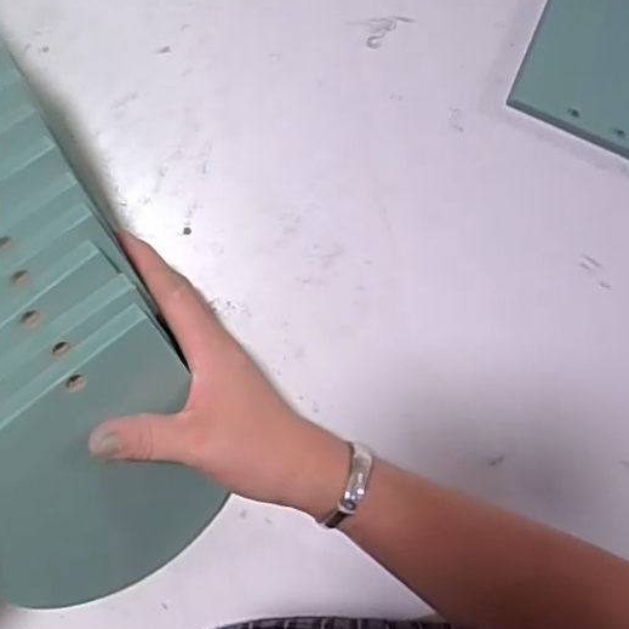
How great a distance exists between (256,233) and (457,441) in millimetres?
187

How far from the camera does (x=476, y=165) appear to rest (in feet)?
1.53

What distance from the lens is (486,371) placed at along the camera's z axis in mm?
472

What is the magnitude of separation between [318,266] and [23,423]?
0.697 ft

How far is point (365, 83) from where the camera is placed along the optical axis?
457mm

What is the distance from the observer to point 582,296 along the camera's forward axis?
483 millimetres

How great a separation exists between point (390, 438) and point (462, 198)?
0.534ft

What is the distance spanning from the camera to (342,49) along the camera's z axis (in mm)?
455

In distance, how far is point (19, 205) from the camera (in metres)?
0.29

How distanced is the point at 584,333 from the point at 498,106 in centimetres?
16.1

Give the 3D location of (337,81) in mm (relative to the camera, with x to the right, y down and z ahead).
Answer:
(13, -151, 454)

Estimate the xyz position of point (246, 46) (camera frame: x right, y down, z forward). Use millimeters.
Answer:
(-45, -174, 447)

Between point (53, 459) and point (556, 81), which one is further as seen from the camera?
point (556, 81)

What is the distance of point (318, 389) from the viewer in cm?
44.5

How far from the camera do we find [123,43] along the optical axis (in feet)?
1.41

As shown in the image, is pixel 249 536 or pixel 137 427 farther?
pixel 249 536

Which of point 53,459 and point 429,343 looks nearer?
point 53,459

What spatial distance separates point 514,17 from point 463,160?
10.6cm

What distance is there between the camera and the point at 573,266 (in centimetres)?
48.4

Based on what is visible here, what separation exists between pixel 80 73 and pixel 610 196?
0.35 m

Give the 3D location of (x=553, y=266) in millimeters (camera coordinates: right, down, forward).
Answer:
(155, -32, 480)
